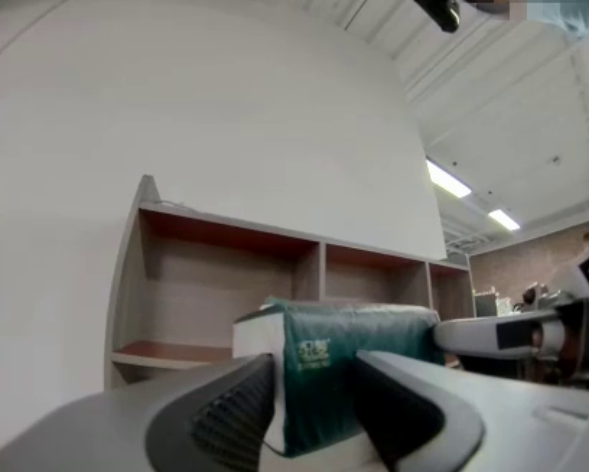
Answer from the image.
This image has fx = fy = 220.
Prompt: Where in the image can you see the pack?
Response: column 334, row 365

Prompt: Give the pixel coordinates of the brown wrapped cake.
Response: brown wrapped cake not visible

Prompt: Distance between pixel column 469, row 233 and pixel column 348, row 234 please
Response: 168.2 inches

